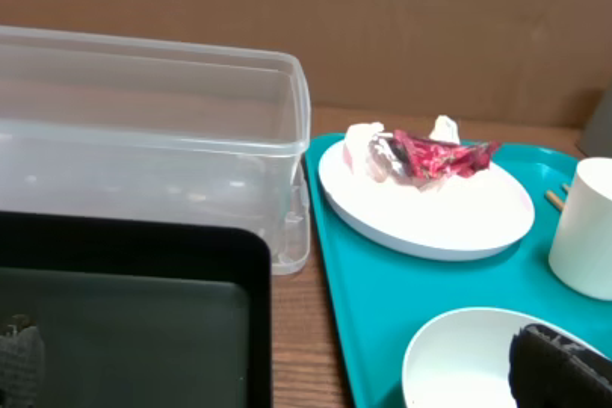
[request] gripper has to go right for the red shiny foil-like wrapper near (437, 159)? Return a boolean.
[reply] true
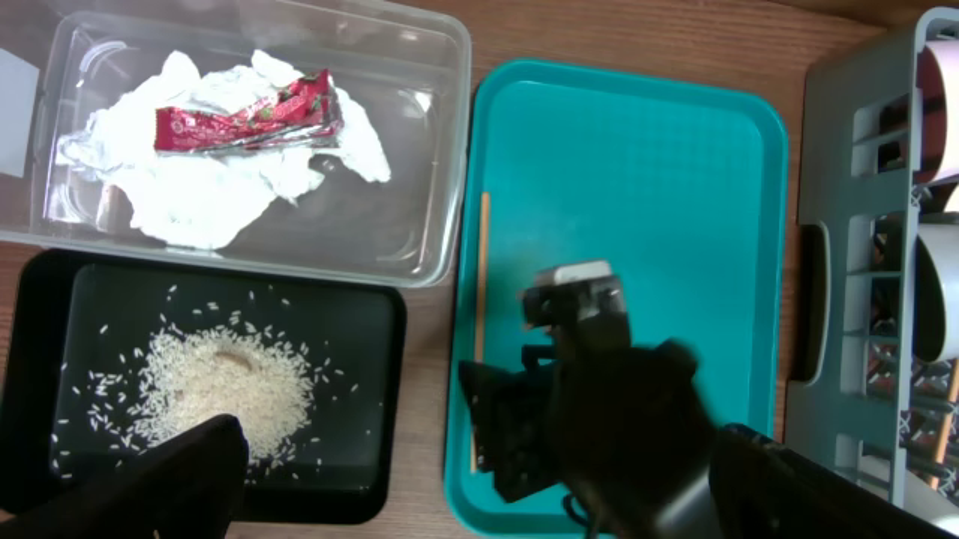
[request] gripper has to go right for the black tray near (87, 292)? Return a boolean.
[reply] false
